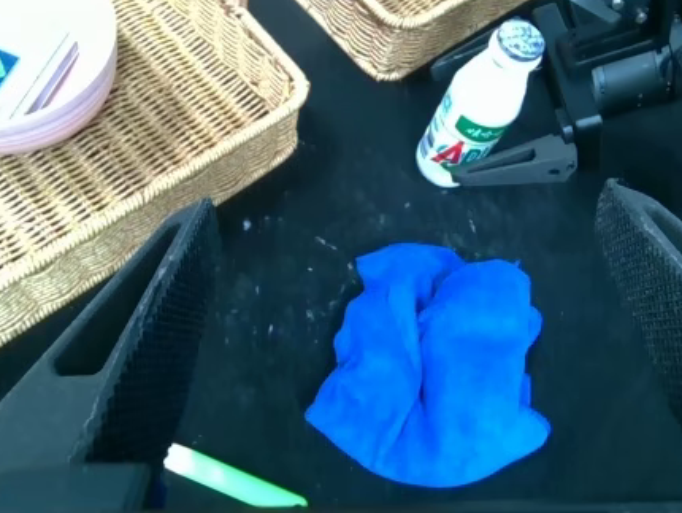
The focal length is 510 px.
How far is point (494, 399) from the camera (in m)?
0.30
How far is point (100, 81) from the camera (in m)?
0.32
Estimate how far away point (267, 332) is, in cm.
34.5
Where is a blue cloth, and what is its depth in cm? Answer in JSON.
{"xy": [424, 410], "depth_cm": 30.8}
